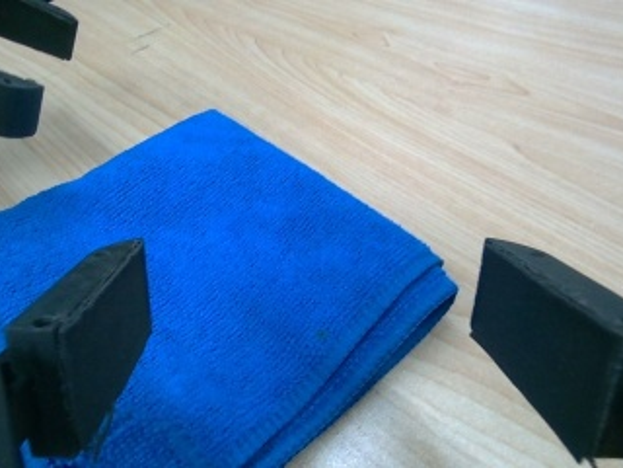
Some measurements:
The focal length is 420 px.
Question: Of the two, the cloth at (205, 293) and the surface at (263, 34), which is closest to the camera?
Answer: Pretty sure it's the cloth at (205, 293).

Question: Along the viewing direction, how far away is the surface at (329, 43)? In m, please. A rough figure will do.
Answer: Maybe 0.31 m.

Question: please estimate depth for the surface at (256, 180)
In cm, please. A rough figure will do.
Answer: It's 18 cm away.

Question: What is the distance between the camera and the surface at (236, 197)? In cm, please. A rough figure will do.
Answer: That's 18 cm.

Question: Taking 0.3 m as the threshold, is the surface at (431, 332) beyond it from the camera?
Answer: no

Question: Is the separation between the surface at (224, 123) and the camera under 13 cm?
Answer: no

